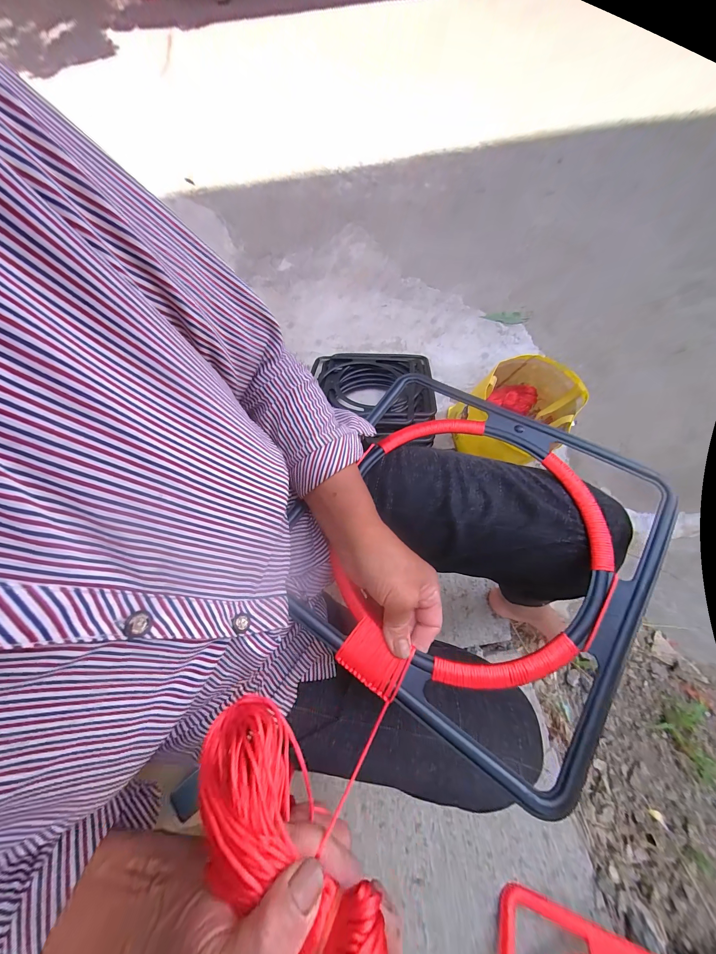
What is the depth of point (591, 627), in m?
0.28
